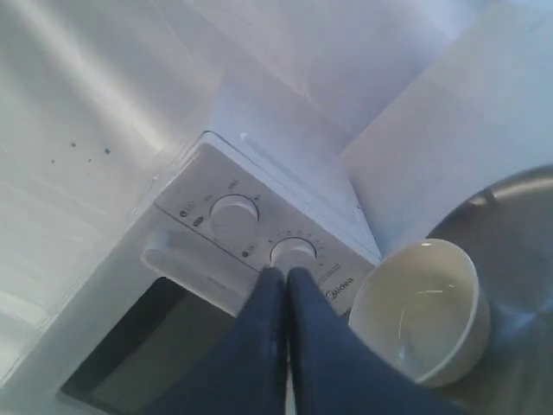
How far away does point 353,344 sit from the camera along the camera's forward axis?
0.265ft

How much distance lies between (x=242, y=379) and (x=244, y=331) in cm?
1.7

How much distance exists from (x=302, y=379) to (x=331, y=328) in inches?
0.69

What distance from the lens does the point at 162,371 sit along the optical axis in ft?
1.74

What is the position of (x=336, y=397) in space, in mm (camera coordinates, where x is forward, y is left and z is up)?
(62, -9, -30)

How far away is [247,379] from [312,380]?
0.01 meters

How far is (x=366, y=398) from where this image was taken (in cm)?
6.3

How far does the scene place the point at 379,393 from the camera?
0.06 meters

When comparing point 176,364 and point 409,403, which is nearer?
point 409,403

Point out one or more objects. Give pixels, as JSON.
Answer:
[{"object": "bowl", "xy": [423, 306]}]

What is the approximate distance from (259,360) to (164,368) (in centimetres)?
51.3

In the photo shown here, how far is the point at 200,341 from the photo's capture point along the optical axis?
0.51m

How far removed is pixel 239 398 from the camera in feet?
0.20

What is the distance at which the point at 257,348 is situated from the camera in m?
0.08

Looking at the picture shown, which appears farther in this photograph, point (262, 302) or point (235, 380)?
point (262, 302)

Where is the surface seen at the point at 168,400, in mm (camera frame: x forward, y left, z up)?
(60, 15, -29)

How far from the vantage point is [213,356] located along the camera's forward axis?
0.07 m
